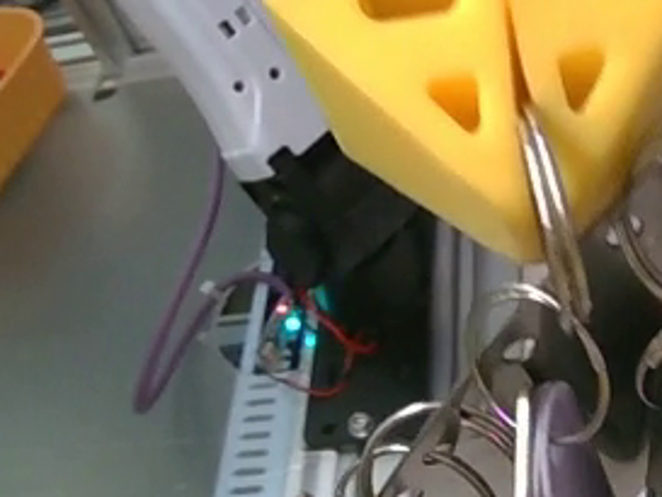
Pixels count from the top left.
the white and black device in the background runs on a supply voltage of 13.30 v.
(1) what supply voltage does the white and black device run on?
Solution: it runs on 13.30 v.
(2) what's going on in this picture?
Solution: a close-up view of a yellow gripper by a bunch of metal rings and keys, with a white and black robot part, loose wires and small glowing lights behind it.
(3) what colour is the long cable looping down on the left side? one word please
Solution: purple
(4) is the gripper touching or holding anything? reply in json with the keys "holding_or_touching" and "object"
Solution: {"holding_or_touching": true, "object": "metal ring with keys"}
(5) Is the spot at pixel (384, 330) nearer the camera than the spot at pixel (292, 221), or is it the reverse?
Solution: the spot at pixel (292, 221)
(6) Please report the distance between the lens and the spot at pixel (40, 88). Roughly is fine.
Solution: about 0.78 m
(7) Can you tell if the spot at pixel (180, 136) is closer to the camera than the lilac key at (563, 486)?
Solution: no
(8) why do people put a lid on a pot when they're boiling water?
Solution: it keeps the heat in so the water boils faster.
